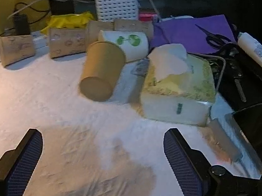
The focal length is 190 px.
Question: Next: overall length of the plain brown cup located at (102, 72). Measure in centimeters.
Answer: 9.8

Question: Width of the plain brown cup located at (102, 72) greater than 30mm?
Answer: yes

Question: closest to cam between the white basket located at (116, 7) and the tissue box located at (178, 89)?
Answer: tissue box

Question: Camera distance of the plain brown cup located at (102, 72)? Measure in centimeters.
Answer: 27.7

